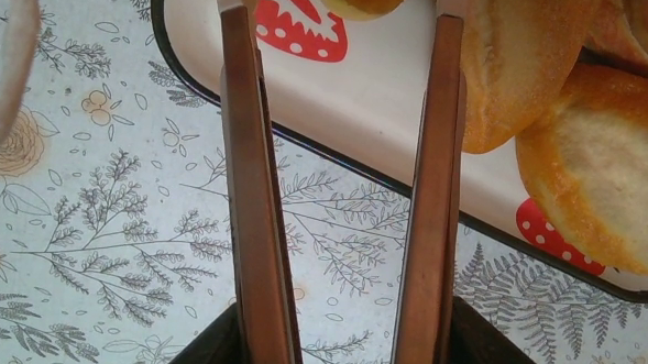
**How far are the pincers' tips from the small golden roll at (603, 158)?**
167mm.

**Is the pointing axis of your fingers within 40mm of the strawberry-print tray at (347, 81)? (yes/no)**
Yes.

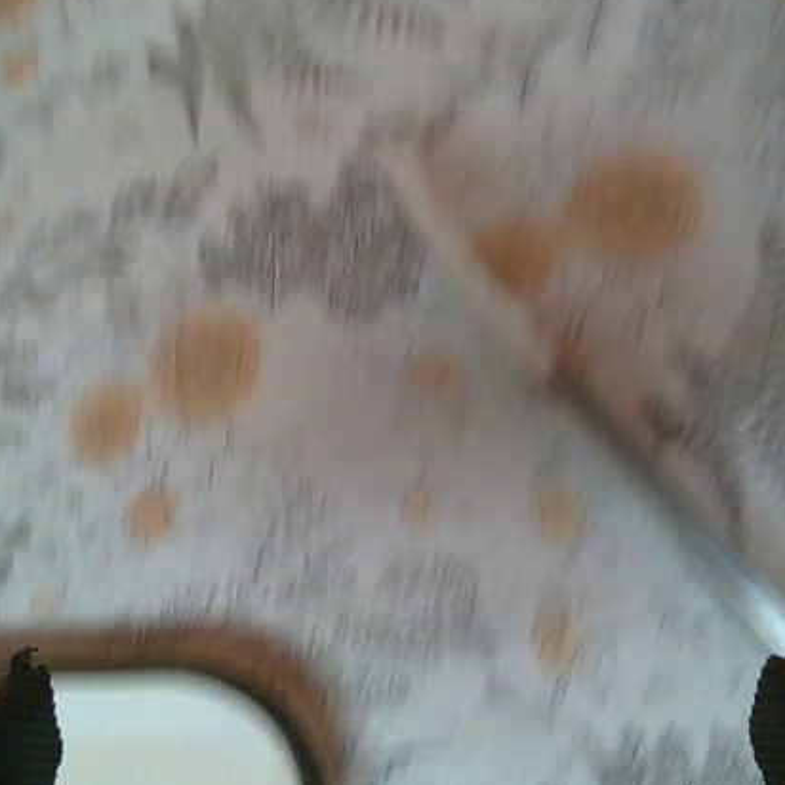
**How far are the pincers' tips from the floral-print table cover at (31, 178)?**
275mm.

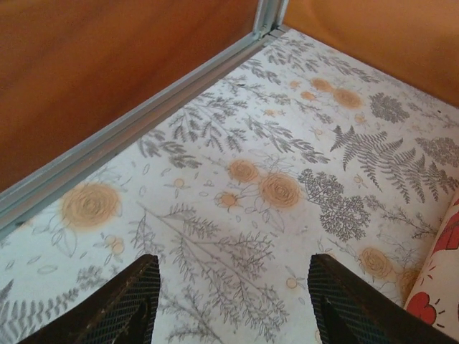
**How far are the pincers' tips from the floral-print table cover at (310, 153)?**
240mm.

